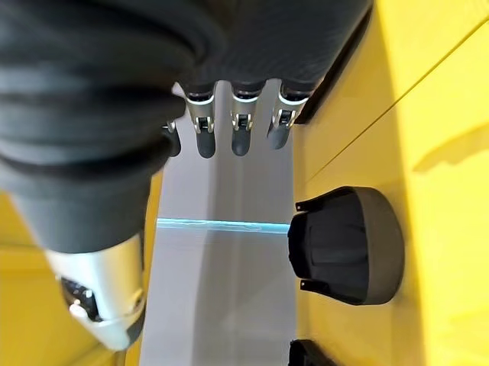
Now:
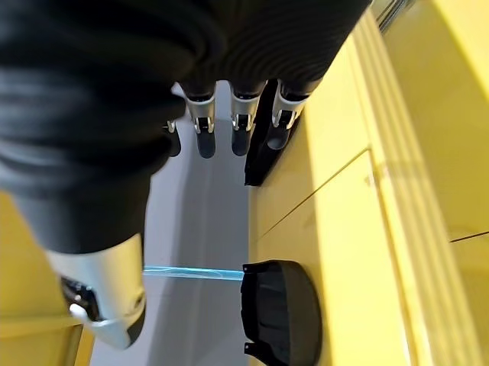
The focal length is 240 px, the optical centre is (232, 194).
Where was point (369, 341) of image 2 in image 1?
[483, 252]
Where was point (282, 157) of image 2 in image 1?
[338, 83]
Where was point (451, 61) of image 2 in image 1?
out of view
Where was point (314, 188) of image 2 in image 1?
[396, 97]
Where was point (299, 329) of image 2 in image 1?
[379, 251]
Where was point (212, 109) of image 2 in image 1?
on the gripper
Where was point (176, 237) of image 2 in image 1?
[212, 191]
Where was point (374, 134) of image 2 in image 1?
out of view
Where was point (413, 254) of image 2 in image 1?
out of view
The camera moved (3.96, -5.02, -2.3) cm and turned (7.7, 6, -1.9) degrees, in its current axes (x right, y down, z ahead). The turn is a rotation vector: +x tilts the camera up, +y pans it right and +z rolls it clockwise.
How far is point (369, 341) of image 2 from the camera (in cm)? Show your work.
Same point in image 1: (483, 252)
Lens distortion: small
Without the rotation = (483, 252) rotated by (-7.7, -6, 1.9) degrees = (442, 288)
Disparity in x = 442 − 369 = 73 px
Pixels from centre = 442 − 232 = 210 px
Depth = (focal length × move right − pixels from centre × move ahead) ÷ disparity = (240 × 3.96 − 210 × (-2.3)) ÷ 73 = (950.4 − (-483)) ÷ 73 = 1433.4 ÷ 73 = 19.6 cm
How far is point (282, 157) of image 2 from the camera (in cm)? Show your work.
Same point in image 1: (338, 83)
Lens distortion: small
Without the rotation = (338, 83) rotated by (-7.7, -6, 1.9) degrees = (308, 126)
Disparity in y = 126 − 157 = -31 px
Pixels from centre = 126 − 194 = -68 px
Depth = (focal length × move down − pixels from centre × move ahead) ÷ disparity = (240 × (-5.02) − (-68) × (-2.3)) ÷ (-31) = (-1204.8 − 156.4) ÷ (-31) = -1361.2 ÷ (-31) = 43.9 cm
